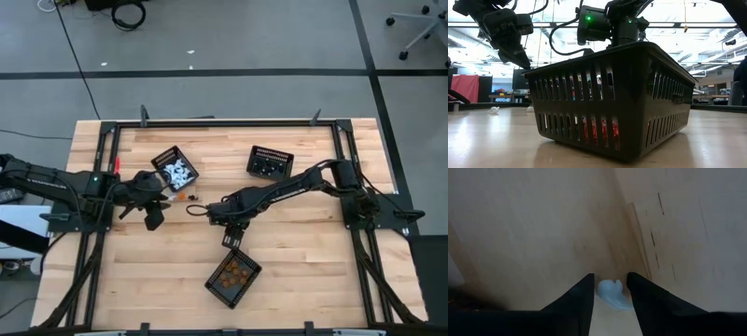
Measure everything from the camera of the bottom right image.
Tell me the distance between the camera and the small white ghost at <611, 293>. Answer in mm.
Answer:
93
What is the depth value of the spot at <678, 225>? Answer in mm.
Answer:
86
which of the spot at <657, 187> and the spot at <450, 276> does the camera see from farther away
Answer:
spot at <450, 276>
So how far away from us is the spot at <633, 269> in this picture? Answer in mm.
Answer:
95
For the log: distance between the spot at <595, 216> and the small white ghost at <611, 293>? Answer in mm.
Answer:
48
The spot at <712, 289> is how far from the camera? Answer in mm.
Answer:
94
